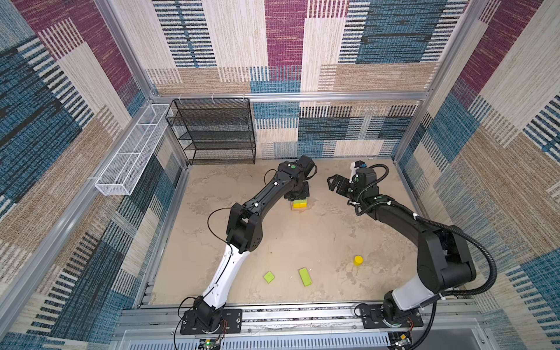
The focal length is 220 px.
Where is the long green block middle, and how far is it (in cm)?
(305, 276), 83.5 cm
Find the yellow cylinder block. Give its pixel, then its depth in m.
(358, 260), 0.859 m
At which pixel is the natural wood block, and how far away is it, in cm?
(293, 208), 102.3 cm
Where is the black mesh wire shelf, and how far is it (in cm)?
(212, 131), 112.0 cm
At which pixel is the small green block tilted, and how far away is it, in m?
(269, 276), 0.834 m
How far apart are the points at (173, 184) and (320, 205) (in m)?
0.762
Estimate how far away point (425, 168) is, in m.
1.022
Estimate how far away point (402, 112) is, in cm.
105.2
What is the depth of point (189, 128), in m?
1.094
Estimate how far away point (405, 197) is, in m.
1.080
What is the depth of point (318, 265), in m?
0.870
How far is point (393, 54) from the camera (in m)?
0.845
